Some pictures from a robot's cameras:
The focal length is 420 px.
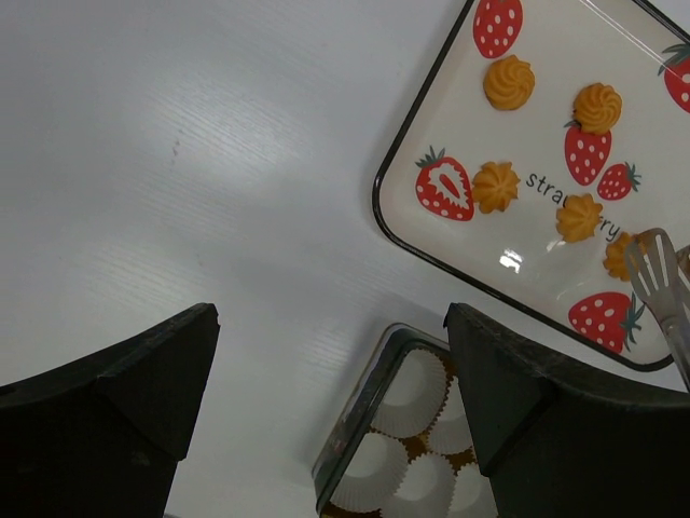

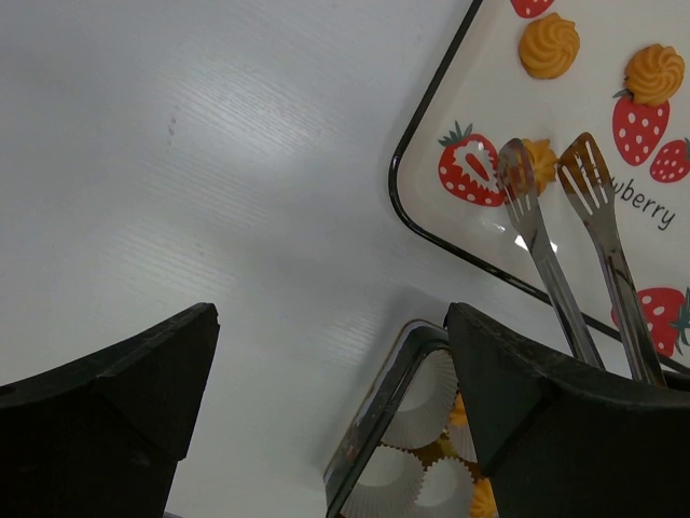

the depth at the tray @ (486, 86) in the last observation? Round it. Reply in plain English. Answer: Roughly 30 cm from the viewpoint.
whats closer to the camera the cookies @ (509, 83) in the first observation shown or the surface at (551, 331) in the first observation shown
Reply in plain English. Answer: The cookies @ (509, 83) in the first observation shown.
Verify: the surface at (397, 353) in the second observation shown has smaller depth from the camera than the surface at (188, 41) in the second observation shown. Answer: No
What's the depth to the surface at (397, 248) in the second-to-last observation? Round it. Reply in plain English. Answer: The surface at (397, 248) in the second-to-last observation sits about 36 cm away.
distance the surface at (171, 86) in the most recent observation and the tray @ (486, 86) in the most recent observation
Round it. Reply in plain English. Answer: It's about 21 cm.
